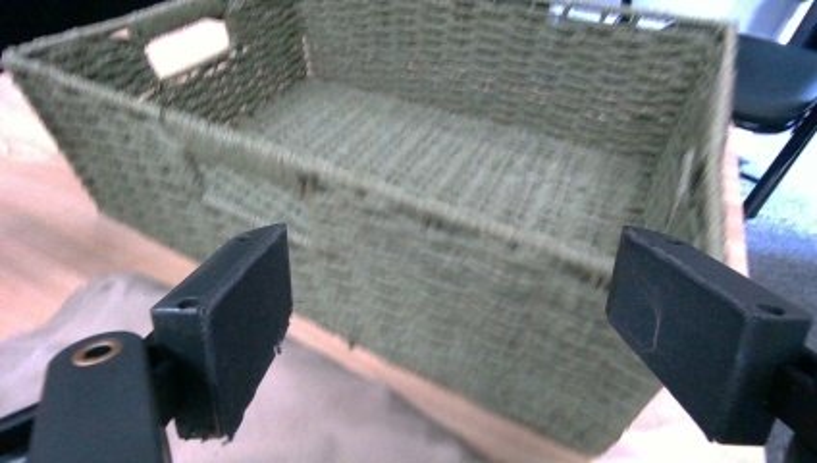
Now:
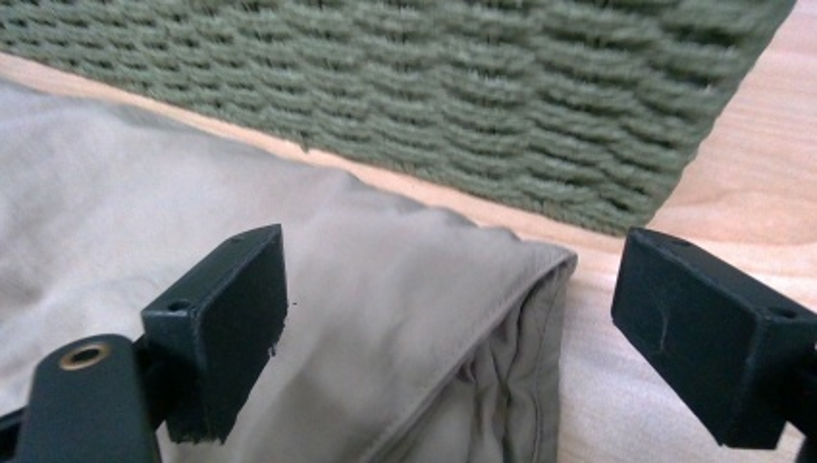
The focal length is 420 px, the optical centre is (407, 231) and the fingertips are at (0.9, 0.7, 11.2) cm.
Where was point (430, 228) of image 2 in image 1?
[450, 460]
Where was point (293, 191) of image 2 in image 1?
[347, 401]
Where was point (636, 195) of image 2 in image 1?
[598, 432]
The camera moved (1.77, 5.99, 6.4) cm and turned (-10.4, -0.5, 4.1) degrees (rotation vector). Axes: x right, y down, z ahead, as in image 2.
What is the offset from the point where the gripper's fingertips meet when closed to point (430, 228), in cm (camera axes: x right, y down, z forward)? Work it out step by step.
Match in image 1: (450, 460)
Lens distortion: small
Corrected for the turn = (450, 460) rotated by (10.4, 0.5, -4.1) degrees = (463, 366)
Parallax in y = 366 - 228 = 138 px
Pixels from centre = 366 - 231 = 135 px
Depth = (focal length · move down - pixels from centre · move ahead) / parallax = (420 · 5.99 - 135 · 6.4) / 138 = (2515.8 - 864) / 138 = 1651.8 / 138 = 12.0 cm
Right of the camera = (x - centre x) · depth / focal length = (430 - 407) · 12.0 / 420 = 0.7 cm
Down from the camera = (y - centre y) · depth / focal length = (228 - 231) · 12.0 / 420 = -0.1 cm
Offset = (right, down, depth) - fingertips = (0.7, -0.1, 12.0) - (0.9, 0.7, 11.2) = (-0.2, -0.8, 0.8) cm
Between the fingers? maybe
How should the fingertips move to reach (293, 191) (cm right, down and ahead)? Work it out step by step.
Match in image 1: (347, 401)
Lens distortion: small
Corrected for the turn = (347, 401) rotated by (10.4, 0.5, -4.1) degrees = (363, 321)
Parallax in y = 321 - 191 = 130 px
Pixels from centre = 321 - 231 = 90 px
Depth = (focal length · move down - pixels from centre · move ahead) / parallax = (420 · 5.99 - 90 · 6.4) / 130 = (2515.8 - 576) / 130 = 1939.8 / 130 = 14.9 cm
Right of the camera = (x - centre x) · depth / focal length = (293 - 407) · 14.9 / 420 = -4.0 cm
Down from the camera = (y - centre y) · depth / focal length = (191 - 231) · 14.9 / 420 = -1.4 cm
Offset = (right, down, depth) - fingertips = (-4.0, -1.4, 14.9) - (0.9, 0.7, 11.2) = (-4.9, -2.1, 3.7) cm
Between the fingers? no
